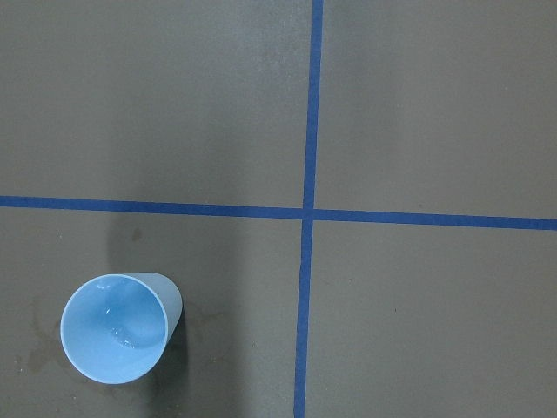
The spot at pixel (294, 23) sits 14 inches from the camera.
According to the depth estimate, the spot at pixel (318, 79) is 14 inches from the camera.
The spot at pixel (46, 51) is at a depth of 14 inches.
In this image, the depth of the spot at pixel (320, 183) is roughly 14 inches.
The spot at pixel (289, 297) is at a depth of 14 inches.
